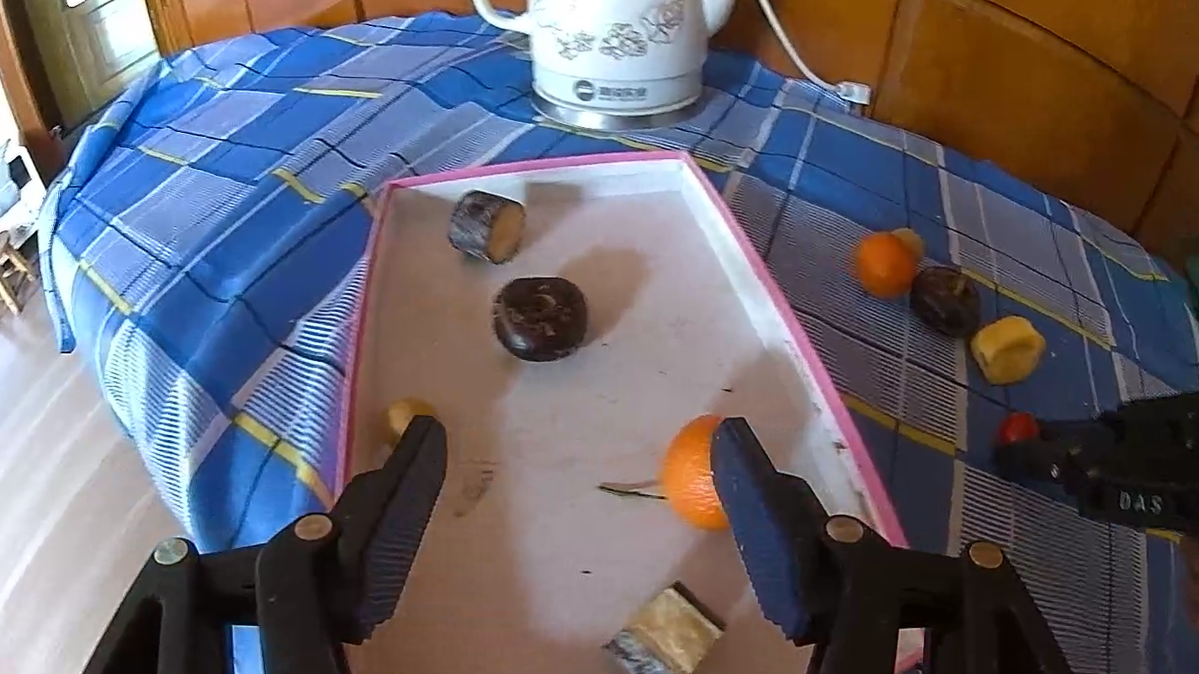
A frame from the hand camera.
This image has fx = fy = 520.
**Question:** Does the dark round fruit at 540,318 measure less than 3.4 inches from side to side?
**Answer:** yes

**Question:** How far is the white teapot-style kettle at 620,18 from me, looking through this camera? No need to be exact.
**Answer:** ~13 inches

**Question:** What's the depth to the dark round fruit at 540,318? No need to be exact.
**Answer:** ~9 inches

